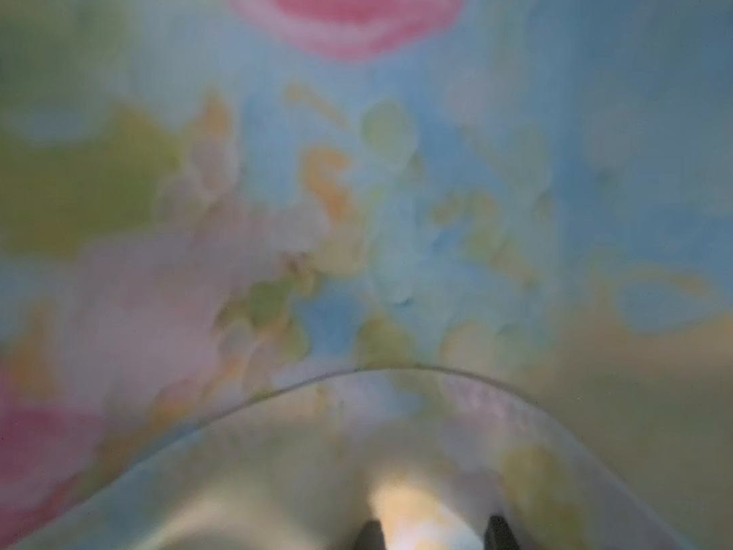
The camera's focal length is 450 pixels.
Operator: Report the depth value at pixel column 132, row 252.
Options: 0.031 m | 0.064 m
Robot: 0.064 m
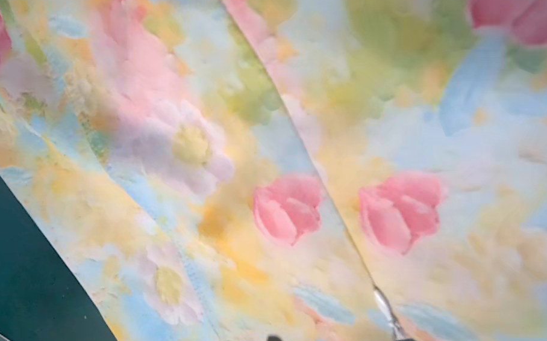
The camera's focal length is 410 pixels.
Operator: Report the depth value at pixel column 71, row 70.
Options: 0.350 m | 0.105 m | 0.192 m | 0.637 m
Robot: 0.192 m
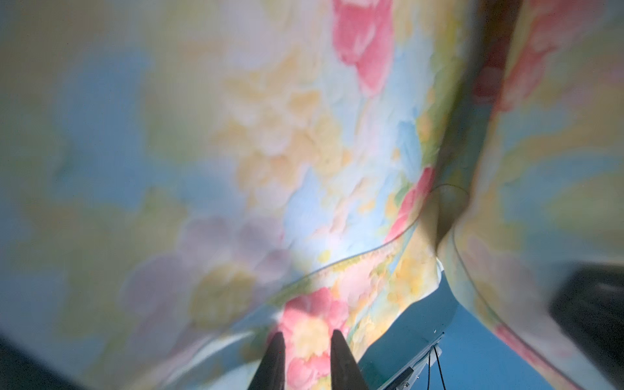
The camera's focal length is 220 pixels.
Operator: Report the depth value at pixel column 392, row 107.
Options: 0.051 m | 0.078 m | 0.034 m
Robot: 0.078 m
